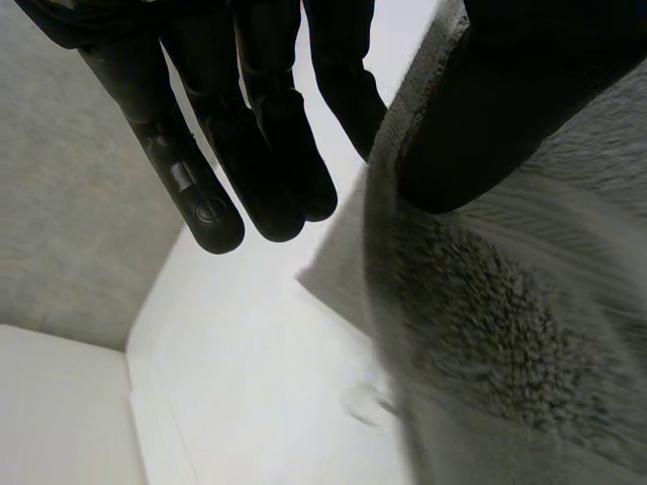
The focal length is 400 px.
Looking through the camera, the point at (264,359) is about 14.3 inches away.
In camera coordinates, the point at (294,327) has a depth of 13.7 inches.
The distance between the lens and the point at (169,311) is 23.9 inches.
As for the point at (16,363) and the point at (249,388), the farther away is the point at (16,363).
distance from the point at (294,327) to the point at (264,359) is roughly 1.8 inches
